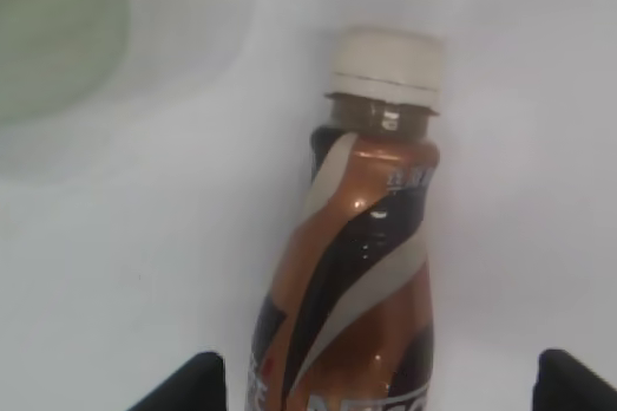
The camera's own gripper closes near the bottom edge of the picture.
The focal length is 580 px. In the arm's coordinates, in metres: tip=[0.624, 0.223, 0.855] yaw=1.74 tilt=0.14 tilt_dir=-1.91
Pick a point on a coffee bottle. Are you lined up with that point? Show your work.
Coffee bottle: at (349, 318)
Where the gripper would land: (395, 312)
Gap right in the picture ≈ -0.012 m
Gap up in the picture ≈ -0.001 m
Picture right, in the arm's axes = (cos(yaw), sin(yaw)) = (cos(1.74), sin(1.74)) = (-0.168, 0.986)
Picture up, in the arm's axes = (-sin(yaw), cos(yaw)) = (-0.986, -0.168)
Move = gap right × picture right + gap up × picture up = -0.012 × (-0.168, 0.986) + (-0.001) × (-0.986, -0.168) = (0.003, -0.012) m
New position = tip + move = (0.624, 0.223) + (0.003, -0.012) = (0.627, 0.211) m
Distance to move = √(0.003² + (-0.012)²) = 0.012 m
Lined up (within 0.02 m)? 0.012 < 0.02, so yes
